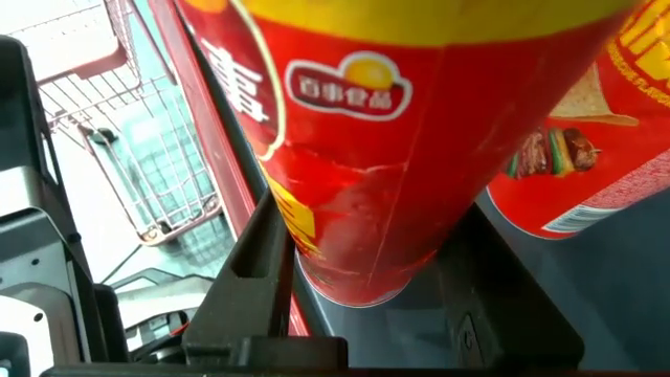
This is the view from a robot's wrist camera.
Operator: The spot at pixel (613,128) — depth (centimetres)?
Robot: About 12.8 cm.
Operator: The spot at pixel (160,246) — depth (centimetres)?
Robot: About 105.8 cm.
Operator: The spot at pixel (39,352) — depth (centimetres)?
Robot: About 28.2 cm.
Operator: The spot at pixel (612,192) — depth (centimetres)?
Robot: About 14.6 cm.
